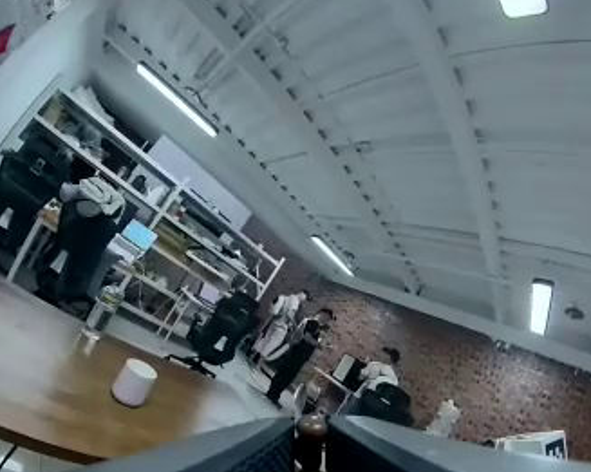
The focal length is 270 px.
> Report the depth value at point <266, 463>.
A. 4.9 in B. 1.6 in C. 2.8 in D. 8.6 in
C
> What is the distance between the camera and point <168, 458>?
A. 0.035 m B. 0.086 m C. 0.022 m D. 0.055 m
D
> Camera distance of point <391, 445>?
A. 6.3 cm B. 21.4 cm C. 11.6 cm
A
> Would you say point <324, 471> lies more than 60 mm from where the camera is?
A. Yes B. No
A
